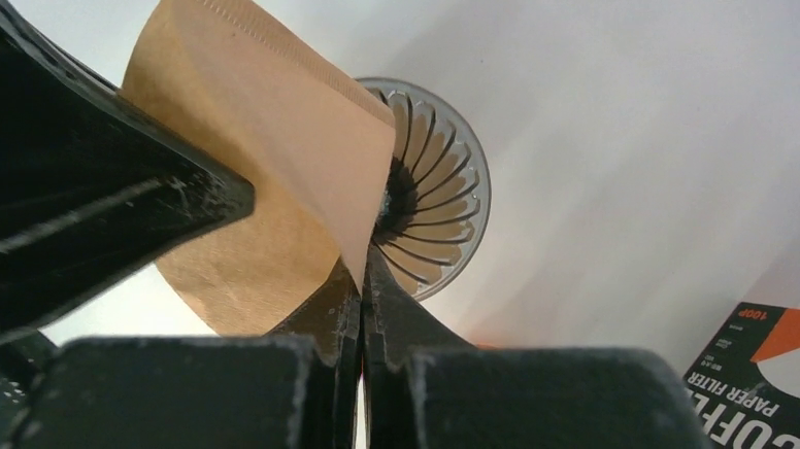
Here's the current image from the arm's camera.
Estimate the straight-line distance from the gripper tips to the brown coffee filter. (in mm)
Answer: 68
